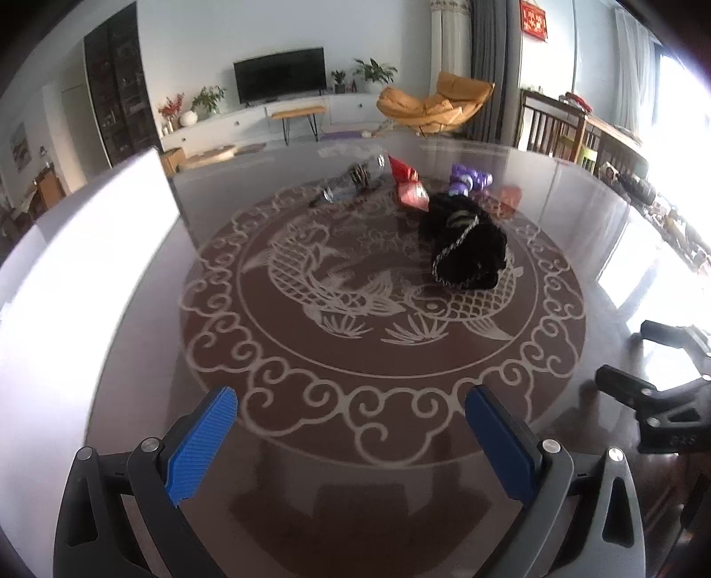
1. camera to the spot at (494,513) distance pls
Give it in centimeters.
9.0
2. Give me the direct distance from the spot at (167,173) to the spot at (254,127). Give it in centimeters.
102.0
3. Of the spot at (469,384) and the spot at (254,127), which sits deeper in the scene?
spot at (254,127)
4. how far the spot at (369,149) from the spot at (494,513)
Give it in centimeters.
48.8
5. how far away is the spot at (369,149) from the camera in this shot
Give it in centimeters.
41.0
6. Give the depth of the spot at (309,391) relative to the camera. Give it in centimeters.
14.2
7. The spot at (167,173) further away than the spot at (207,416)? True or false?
True.
